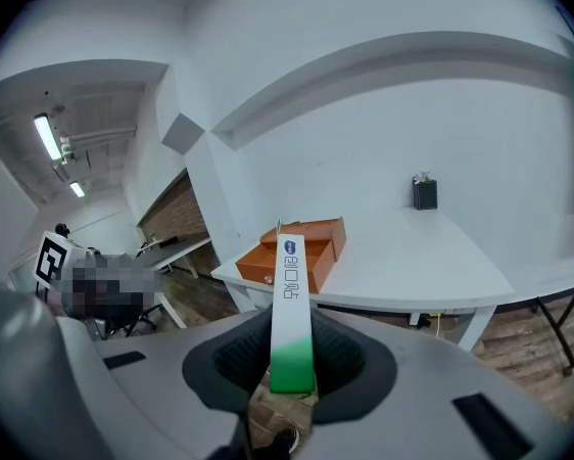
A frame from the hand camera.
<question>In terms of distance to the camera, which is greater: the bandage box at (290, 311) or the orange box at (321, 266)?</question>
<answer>orange box</answer>
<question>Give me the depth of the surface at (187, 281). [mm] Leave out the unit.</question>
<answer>2577</answer>
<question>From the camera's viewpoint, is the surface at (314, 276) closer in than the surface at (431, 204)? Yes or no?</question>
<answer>Yes.</answer>
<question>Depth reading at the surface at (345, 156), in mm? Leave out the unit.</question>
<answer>775</answer>
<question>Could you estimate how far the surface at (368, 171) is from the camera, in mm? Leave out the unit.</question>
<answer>744</answer>
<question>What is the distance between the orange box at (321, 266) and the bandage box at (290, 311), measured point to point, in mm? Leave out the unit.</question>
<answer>264</answer>
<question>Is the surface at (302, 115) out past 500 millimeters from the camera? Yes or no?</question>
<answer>Yes.</answer>
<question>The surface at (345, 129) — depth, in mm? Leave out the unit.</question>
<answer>717</answer>
